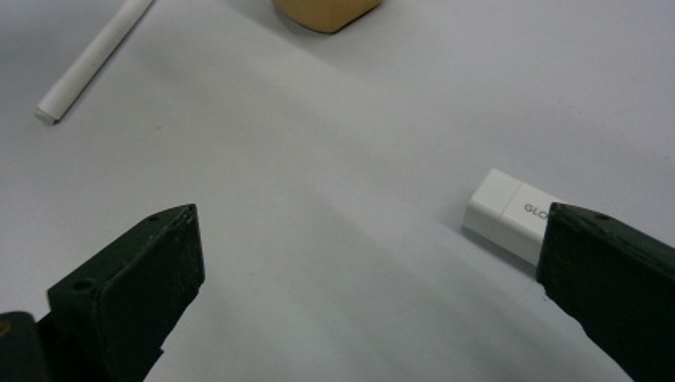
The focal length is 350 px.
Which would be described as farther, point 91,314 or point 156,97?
point 156,97

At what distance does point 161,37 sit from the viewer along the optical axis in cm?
24.4

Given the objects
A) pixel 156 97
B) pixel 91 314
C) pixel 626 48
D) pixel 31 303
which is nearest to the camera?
pixel 91 314

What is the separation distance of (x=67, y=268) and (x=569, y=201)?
21.9 centimetres

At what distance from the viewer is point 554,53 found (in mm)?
180

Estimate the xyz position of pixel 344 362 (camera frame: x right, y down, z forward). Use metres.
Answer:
(0.003, 0.060, 0.120)

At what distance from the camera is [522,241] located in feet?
0.39

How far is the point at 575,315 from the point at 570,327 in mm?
48

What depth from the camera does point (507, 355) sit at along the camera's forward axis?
113mm

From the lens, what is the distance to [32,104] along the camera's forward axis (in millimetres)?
226

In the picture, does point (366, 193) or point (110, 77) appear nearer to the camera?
point (366, 193)

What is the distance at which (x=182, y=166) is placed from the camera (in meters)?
0.18

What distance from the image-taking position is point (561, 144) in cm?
15.1

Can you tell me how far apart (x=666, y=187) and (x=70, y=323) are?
190 millimetres

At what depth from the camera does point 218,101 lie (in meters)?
0.20

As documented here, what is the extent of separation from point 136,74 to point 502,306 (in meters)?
0.25

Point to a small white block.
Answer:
(510, 214)

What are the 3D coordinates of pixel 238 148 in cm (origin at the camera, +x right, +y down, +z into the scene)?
(-5.1, -2.2, 17.8)
